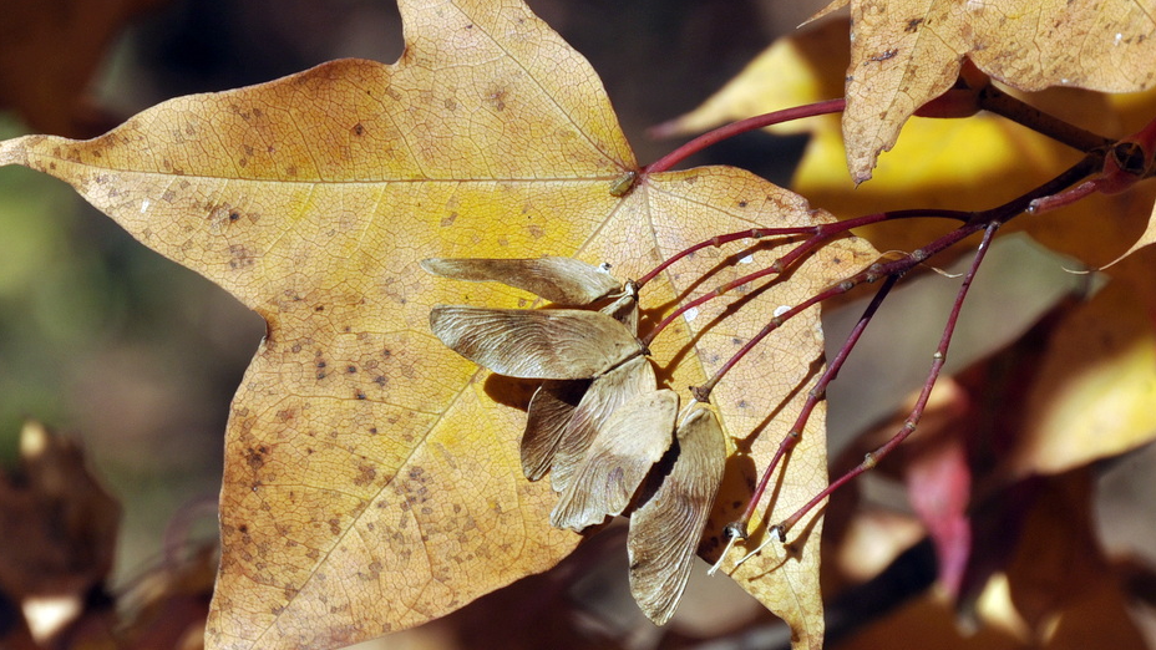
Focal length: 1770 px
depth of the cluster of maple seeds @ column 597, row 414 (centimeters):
13.4
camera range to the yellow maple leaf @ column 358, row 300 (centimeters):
13.8
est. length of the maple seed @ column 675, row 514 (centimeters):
1.7
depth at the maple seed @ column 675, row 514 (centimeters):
13.4
